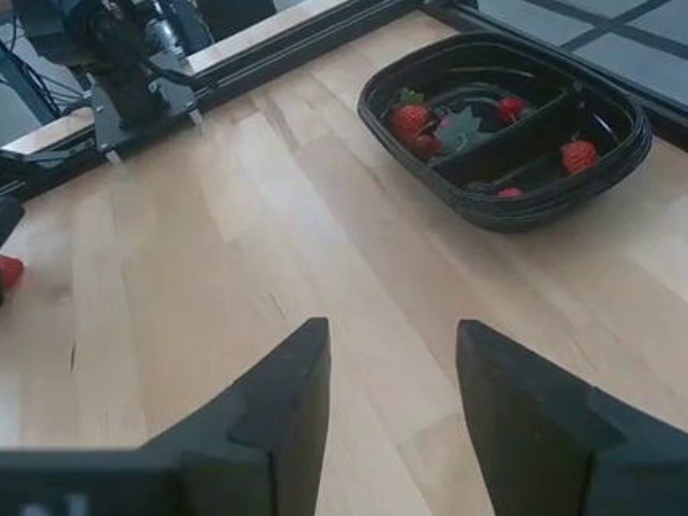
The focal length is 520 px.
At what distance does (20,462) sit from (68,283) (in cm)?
50.5

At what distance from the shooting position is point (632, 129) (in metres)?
0.339

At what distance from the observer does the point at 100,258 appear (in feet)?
1.639

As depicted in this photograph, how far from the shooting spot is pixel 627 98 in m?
0.356

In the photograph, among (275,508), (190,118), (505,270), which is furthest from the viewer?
(190,118)

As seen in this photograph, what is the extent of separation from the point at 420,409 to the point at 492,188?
0.180 meters

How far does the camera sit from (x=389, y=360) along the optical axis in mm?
328

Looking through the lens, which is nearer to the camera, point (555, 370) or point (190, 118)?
point (555, 370)

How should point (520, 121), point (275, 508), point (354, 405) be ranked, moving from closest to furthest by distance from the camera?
point (275, 508)
point (354, 405)
point (520, 121)

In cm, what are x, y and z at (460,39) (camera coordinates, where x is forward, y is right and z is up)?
(47.7, 10.7, 20.0)

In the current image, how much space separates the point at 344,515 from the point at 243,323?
162 millimetres

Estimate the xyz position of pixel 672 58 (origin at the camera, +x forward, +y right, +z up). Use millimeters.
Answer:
(1745, 1114, 675)

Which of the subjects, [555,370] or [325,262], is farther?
[325,262]

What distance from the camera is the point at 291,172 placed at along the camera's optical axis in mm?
502

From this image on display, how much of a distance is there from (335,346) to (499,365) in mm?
267

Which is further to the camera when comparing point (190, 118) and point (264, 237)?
point (190, 118)

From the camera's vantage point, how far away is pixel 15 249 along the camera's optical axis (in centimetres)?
55.9

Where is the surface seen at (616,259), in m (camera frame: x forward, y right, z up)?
(0.329, 0.174, -0.001)

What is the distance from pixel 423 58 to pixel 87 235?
0.373 meters

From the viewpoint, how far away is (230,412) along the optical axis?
0.218 feet

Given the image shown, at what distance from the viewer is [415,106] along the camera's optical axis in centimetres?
45.9

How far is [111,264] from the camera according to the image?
0.488m

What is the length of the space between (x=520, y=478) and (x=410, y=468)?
21.2cm
